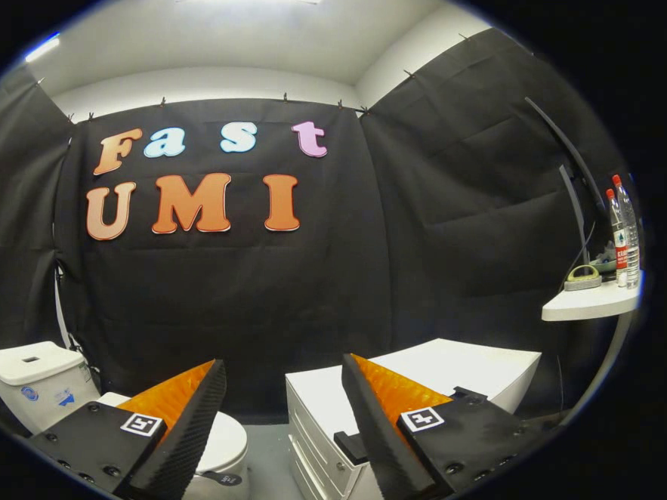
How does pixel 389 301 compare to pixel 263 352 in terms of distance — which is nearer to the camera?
pixel 263 352

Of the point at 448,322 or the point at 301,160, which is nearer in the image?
the point at 448,322

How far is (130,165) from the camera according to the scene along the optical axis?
2.913 ft

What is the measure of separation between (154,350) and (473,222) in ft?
5.33

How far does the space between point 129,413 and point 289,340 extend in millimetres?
1154

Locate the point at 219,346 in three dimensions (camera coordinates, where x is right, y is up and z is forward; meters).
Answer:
(-0.527, -0.530, 1.004)

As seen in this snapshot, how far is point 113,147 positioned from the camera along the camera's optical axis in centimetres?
84.3

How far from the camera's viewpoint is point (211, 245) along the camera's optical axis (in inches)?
40.48

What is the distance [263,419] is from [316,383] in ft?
3.19

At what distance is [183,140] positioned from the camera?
101.1 centimetres

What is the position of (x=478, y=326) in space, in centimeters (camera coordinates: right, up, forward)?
(63.6, -35.0, 87.8)

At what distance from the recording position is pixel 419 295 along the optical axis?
1141 millimetres

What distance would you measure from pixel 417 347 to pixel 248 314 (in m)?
0.76

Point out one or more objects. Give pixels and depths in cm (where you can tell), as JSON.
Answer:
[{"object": "white drawer cabinet", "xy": [474, 369], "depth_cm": 45.2}, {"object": "toilet", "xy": [43, 388]}]

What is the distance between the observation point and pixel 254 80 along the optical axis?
4.276ft

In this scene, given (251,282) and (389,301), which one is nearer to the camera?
(251,282)

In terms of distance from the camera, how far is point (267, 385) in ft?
3.49

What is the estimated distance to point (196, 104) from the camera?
1.06m
